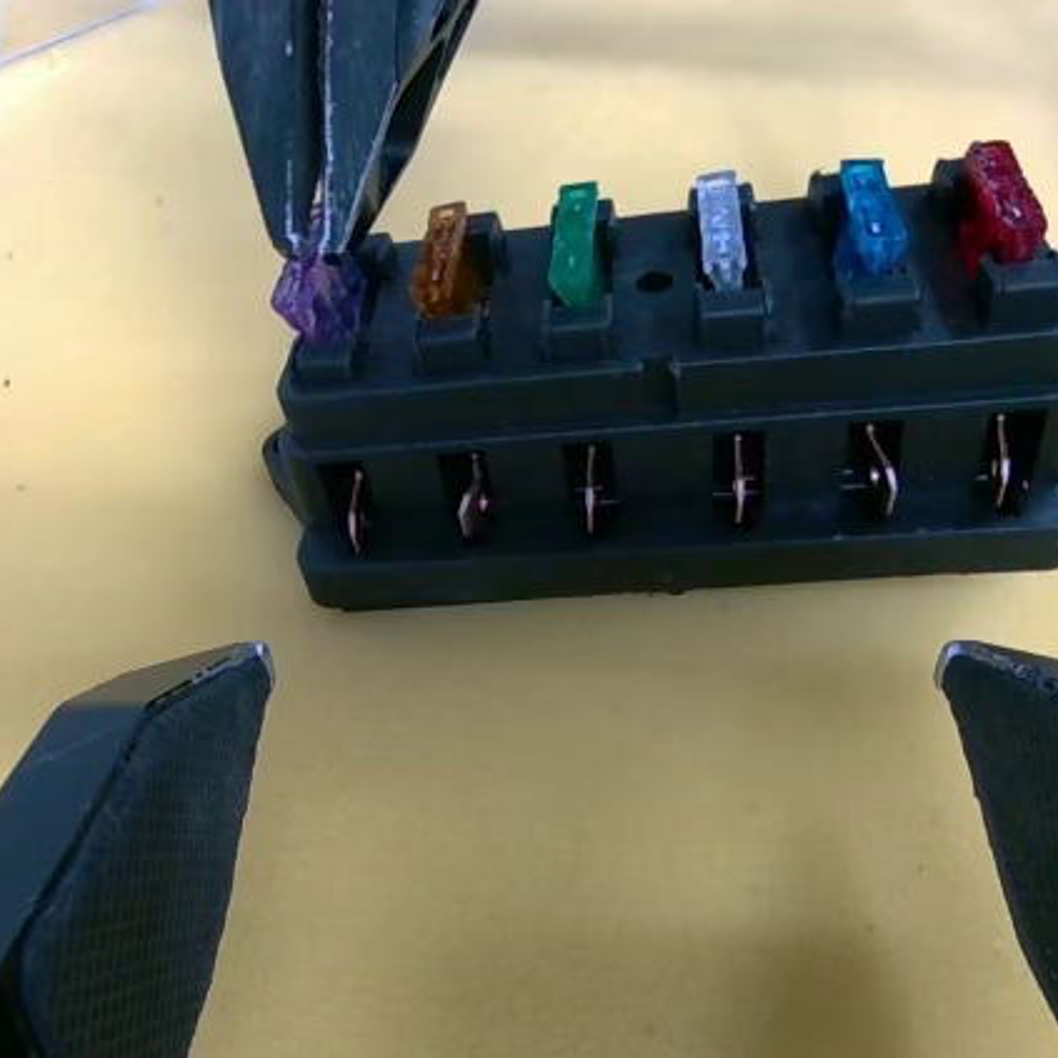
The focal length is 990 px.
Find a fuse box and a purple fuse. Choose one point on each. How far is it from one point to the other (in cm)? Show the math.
Fuse box: at (731, 388), depth ≈ 11.2 cm
Purple fuse: at (316, 293), depth ≈ 11.2 cm
Offset across the image ≈ 4.8 cm
Depth offset = 11.2 - 11.2 = 0.0 cm
Straight-line distance = √(offset across the image² + depth offset²) = √(4.8² + 0.0²) = 4.8 cm
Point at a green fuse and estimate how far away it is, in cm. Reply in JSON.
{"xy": [576, 256], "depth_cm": 11.5}
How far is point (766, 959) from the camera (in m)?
0.10
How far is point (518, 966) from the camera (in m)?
0.10
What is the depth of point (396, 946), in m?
0.10
